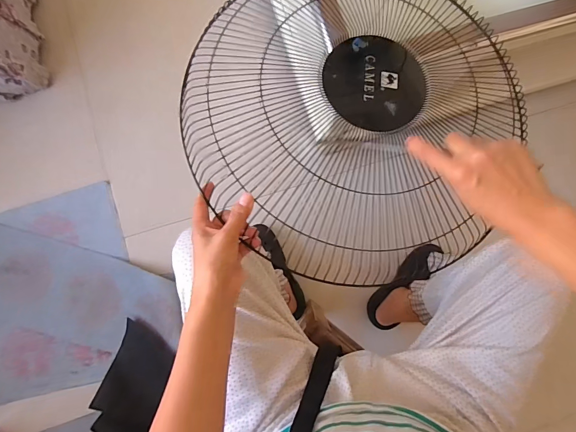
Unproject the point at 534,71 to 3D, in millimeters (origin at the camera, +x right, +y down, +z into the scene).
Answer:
(781, -458, 1011)

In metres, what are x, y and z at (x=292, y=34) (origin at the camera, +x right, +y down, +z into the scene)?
(0.006, -0.230, 0.421)

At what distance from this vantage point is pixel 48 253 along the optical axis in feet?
3.124

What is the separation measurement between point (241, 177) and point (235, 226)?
0.201 feet

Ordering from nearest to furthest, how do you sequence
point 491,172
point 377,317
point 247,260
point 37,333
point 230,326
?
1. point 491,172
2. point 230,326
3. point 247,260
4. point 377,317
5. point 37,333

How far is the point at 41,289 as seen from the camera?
0.972 metres

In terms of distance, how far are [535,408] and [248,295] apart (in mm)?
951

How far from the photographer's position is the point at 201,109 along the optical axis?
42.3cm

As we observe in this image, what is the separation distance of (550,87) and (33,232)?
1.579 meters

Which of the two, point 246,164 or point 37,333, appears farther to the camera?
point 37,333

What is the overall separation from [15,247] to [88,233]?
0.658 feet

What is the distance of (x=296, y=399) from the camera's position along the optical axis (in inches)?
19.16

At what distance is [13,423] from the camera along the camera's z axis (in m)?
0.976

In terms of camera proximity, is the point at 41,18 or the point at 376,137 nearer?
the point at 376,137

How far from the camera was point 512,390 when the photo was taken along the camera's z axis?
46.3cm

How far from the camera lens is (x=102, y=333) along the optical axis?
0.935 meters

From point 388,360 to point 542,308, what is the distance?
0.234m

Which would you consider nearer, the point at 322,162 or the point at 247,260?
the point at 322,162

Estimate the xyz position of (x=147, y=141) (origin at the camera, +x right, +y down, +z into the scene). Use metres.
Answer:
(-0.397, -0.214, 0.997)

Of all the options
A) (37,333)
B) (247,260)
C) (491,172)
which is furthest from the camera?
(37,333)

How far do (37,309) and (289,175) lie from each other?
3.033ft

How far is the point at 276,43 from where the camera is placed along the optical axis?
1.380 ft

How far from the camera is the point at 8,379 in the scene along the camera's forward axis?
93.9 cm
